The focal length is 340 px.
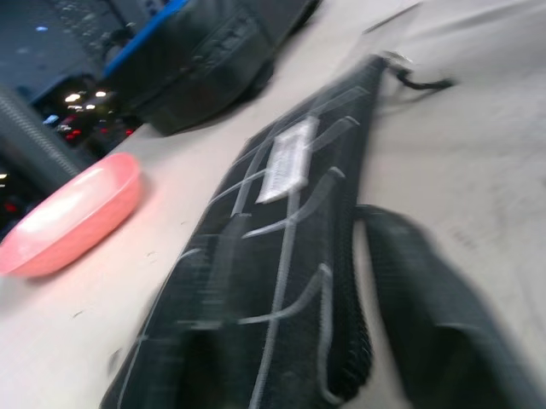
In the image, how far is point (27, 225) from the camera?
1.103 ft

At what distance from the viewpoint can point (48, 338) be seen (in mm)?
214

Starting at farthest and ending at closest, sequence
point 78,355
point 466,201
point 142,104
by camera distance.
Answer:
point 142,104 > point 78,355 > point 466,201

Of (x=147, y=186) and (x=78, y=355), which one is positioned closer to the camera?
(x=78, y=355)

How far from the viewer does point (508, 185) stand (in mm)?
137

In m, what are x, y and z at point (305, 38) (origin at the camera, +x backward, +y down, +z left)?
(-0.479, -0.237, -0.045)

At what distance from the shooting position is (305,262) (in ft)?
0.277

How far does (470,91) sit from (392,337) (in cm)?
18.7

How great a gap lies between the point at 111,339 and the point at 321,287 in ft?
0.497

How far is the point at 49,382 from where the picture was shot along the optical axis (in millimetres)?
178

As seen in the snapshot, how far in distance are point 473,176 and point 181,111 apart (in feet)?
1.051

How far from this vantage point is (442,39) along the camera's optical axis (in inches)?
10.43

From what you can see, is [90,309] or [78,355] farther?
[90,309]

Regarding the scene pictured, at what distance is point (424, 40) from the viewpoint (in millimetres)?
280

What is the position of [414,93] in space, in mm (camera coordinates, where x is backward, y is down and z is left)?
(-226, -76, -94)

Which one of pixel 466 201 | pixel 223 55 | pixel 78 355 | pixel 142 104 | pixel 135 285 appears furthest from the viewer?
pixel 142 104

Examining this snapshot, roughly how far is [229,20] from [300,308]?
1.104ft

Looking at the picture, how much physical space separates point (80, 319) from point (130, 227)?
9.4 centimetres

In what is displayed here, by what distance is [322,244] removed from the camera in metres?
0.087

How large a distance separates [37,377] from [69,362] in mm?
22

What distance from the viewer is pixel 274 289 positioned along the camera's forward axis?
80 millimetres

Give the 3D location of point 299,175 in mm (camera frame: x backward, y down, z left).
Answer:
(-119, -10, -9)
